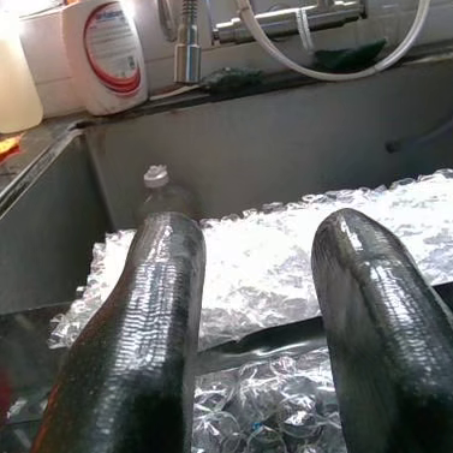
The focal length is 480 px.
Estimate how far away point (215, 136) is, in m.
0.592
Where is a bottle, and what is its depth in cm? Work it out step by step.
Position in the image: (105, 55)
Edges: (63, 36), (132, 18)
Size in the image = sqrt((132 - 63)^2 + (36 - 18)^2) = 71 px
Actual size ≈ 8.2 cm
Distance = focal length * actual size / size in the image = 480 * 8.2 / 71 = 55.4 cm
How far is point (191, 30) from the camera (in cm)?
41.7
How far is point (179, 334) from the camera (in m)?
0.066
